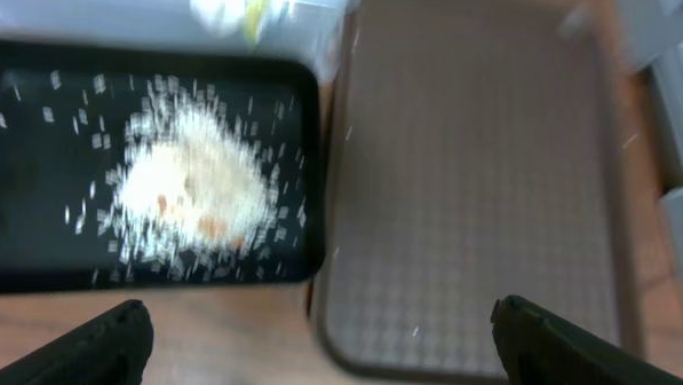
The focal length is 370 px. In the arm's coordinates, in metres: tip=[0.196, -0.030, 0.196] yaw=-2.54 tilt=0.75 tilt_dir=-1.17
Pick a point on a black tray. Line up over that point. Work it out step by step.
Black tray: pixel (20, 210)
Spot straight below the gripper: (267, 300)
Gap right in the picture ≈ -0.189 m
Gap up in the picture ≈ 0.063 m
Picture right, in the arm's axes = (cos(yaw), sin(yaw)) = (cos(-2.54), sin(-2.54)) = (-0.824, -0.566)
Picture up, in the arm's axes = (-sin(yaw), cos(yaw)) = (0.566, -0.824)
Move = gap right × picture right + gap up × picture up = -0.189 × (-0.824, -0.566) + 0.063 × (0.566, -0.824) = (0.191, 0.055) m
New position = tip + move = (0.196, -0.030) + (0.191, 0.055) = (0.387, 0.025) m
Length of the move = √(0.191² + 0.055²) = 0.199 m
Lined up already (within 0.02 m)? 0.199 ≥ 0.02, so no
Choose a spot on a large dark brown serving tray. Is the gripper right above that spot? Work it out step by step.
Large dark brown serving tray: pixel (477, 186)
Spot straight below the gripper: (267, 300)
Gap right in the picture ≈ 0.191 m
Gap up in the picture ≈ 0.104 m
Picture right, in the arm's axes = (cos(yaw), sin(yaw)) = (cos(-2.54), sin(-2.54)) = (-0.824, -0.566)
Picture up, in the arm's axes = (-sin(yaw), cos(yaw)) = (0.566, -0.824)
Move = gap right × picture right + gap up × picture up = 0.191 × (-0.824, -0.566) + 0.104 × (0.566, -0.824) = (-0.099, -0.194) m
New position = tip + move = (0.196, -0.030) + (-0.099, -0.194) = (0.097, -0.224) m
Length of the move = √((-0.099)² + (-0.194)²) = 0.218 m
Lined up (within 0.02 m)? 0.218 ≥ 0.02, so no
